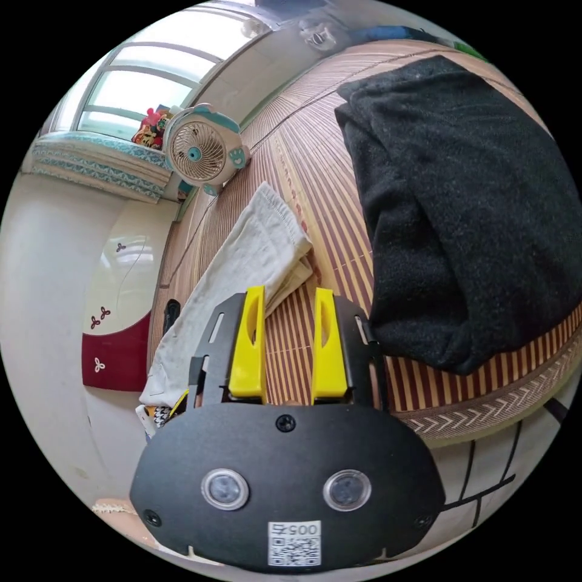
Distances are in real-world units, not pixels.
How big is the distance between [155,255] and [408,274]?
155.4cm

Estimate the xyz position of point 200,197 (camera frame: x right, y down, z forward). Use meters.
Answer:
(-0.548, -0.573, 0.840)

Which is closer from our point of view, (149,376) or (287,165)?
(287,165)

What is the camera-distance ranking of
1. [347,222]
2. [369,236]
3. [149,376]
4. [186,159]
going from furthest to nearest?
[149,376] → [186,159] → [347,222] → [369,236]

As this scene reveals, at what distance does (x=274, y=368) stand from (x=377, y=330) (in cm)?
15.1

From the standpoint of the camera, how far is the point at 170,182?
1.138 metres

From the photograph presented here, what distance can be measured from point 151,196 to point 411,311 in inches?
78.02

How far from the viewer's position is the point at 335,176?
0.184 metres

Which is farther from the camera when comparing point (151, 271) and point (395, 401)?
point (151, 271)

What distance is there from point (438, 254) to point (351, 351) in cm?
9.1

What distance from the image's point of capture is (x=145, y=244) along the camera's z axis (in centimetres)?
104.8

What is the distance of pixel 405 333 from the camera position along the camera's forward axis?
0.092 metres

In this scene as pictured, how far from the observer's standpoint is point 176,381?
1.562ft

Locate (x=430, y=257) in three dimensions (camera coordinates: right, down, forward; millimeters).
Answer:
(96, -25, 94)

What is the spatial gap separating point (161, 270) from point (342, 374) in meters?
1.435

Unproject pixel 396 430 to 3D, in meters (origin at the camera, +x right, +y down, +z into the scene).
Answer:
(0.035, 0.046, 0.040)

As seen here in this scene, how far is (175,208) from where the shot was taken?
1.334 meters

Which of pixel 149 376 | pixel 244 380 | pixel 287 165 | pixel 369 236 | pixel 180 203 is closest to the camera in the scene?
pixel 244 380

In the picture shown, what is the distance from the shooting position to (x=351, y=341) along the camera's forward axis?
0.078 meters

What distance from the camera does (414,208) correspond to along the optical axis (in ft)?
0.315

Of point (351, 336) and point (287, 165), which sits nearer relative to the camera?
point (351, 336)

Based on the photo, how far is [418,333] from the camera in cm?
8.6

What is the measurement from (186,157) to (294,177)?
45.6 centimetres
